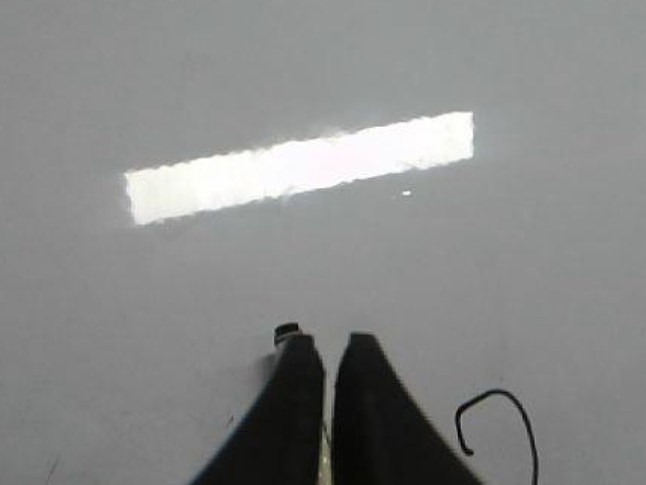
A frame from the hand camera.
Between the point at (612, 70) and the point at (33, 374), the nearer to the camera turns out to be the point at (33, 374).
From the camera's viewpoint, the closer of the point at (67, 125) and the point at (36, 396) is the point at (36, 396).
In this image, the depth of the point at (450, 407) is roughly 15.9 inches.
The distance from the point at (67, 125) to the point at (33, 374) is 5.5 inches.
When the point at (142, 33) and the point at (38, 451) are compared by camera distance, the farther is the point at (142, 33).
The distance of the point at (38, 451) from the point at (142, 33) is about 9.7 inches.
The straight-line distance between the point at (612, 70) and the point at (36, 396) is 17.0 inches.
